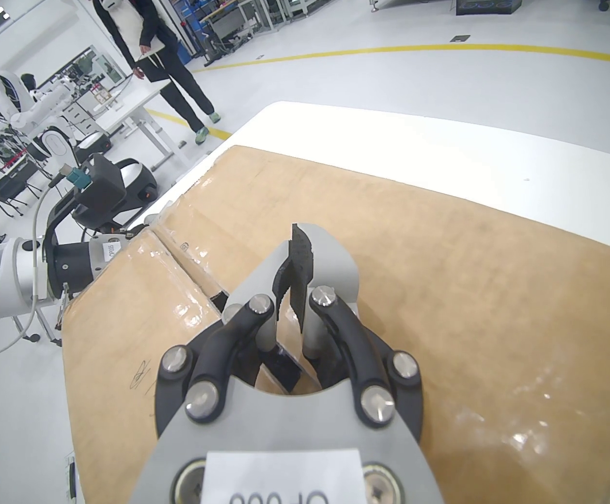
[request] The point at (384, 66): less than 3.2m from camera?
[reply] yep
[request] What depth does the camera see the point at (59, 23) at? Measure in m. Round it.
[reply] about 3.6m
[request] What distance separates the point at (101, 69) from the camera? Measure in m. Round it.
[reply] about 4.3m
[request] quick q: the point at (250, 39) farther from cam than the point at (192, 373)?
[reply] yep
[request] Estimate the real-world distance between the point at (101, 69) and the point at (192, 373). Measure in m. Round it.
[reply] about 7.3m
